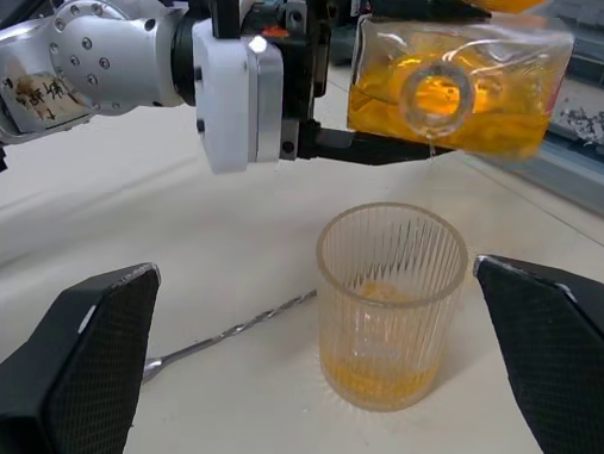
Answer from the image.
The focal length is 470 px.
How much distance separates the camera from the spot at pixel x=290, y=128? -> 8.9 in
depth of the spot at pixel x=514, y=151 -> 8.5 in
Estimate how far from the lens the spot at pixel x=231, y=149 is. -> 8.2 in
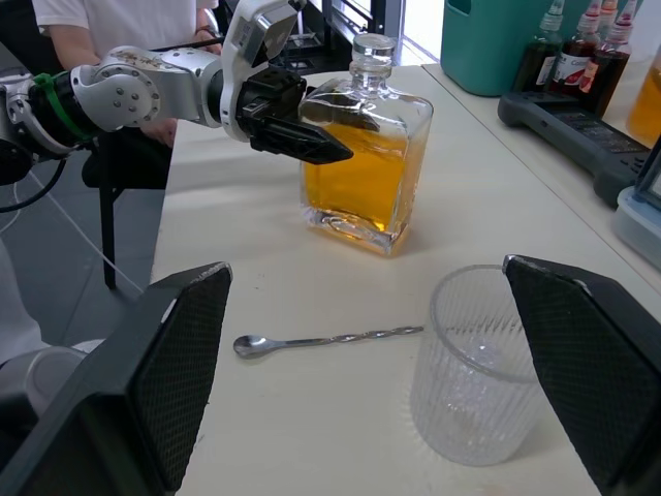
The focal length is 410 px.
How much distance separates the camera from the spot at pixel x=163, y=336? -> 2.5 in
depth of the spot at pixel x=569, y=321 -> 3.0 in
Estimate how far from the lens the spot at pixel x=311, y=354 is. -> 10.8 in
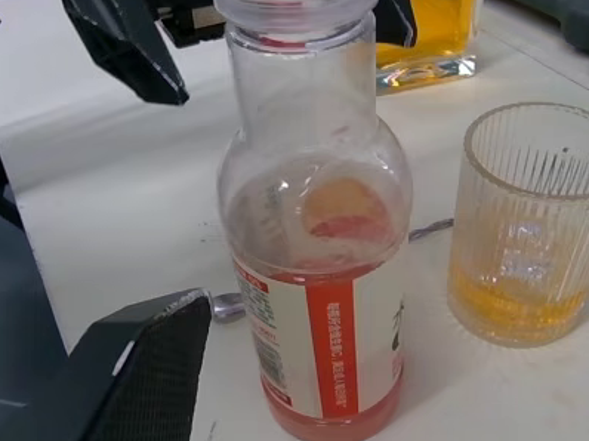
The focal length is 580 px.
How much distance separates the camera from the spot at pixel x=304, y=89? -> 5.7 in
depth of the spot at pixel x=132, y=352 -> 2.8 in
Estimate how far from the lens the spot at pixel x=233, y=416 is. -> 9.8 in
